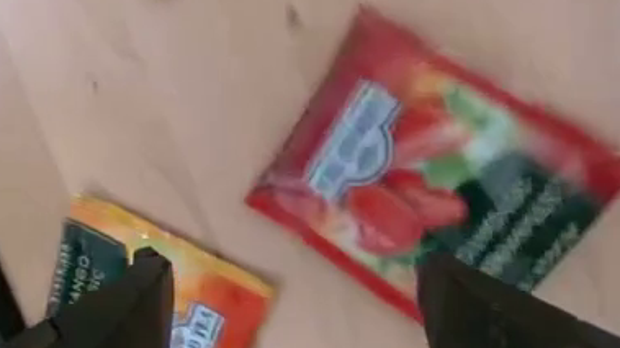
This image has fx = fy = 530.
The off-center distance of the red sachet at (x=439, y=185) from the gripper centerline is 3.8 centimeters to the right.
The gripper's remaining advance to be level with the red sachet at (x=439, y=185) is 3.4 centimeters.
